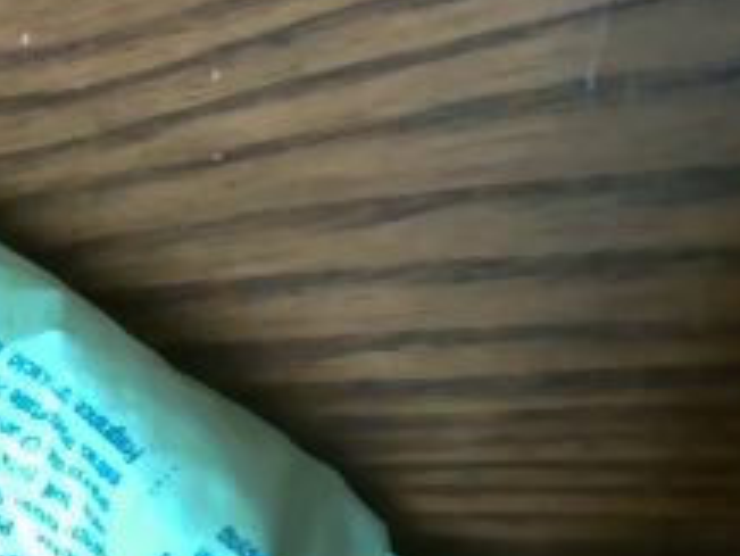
1. Estimate how far from the lens pixel 100,397 is. Use inches.
3.9 inches
2. Estimate how far from the lens pixel 424,428 is. Use inches.
4.0 inches
3. Estimate how far from the lens pixel 359,544 is. Use inches.
3.8 inches
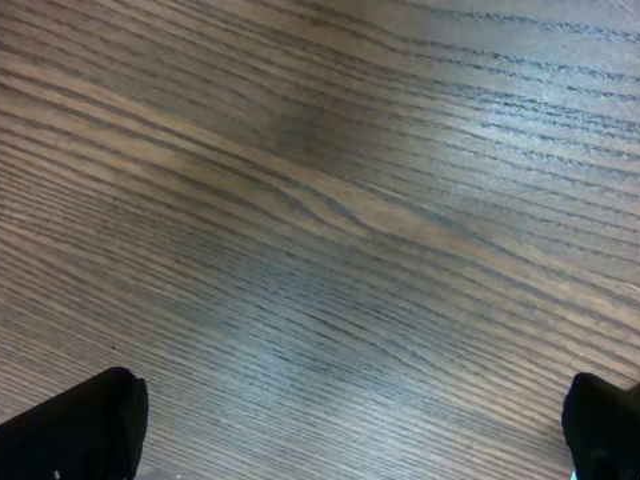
4. Estimate how far from the lens pixel 487,339 is. Use inches.
6.6 inches
5. Estimate how far from the lens pixel 599,327 is. Use inches.
6.2 inches
6. Estimate how far from the lens pixel 363,167 is. Use inches.
6.2 inches
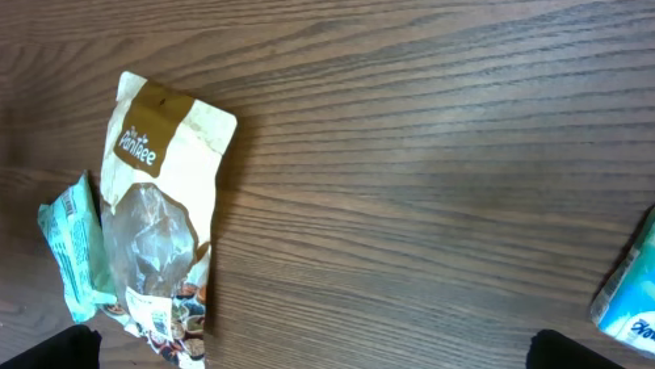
7. Estimate how far from the lens pixel 255,218 is. Use inches.
13.3 inches
8. Estimate how far from the lens pixel 84,51 is. Use inches.
15.3 inches
9. Estimate how far from the lens pixel 612,275 is. Use inches.
9.6 inches
